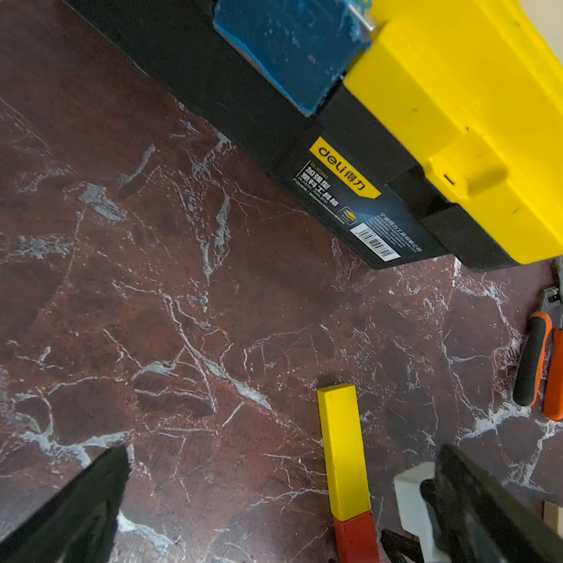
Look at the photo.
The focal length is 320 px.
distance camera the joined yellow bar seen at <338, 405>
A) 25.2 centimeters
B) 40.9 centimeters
A
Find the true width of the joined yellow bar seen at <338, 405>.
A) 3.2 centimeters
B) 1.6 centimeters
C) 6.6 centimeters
A
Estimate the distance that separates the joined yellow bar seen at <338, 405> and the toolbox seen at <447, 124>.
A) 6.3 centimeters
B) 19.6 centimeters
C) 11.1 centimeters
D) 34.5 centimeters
B
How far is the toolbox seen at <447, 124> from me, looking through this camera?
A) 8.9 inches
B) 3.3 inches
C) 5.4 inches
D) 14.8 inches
C
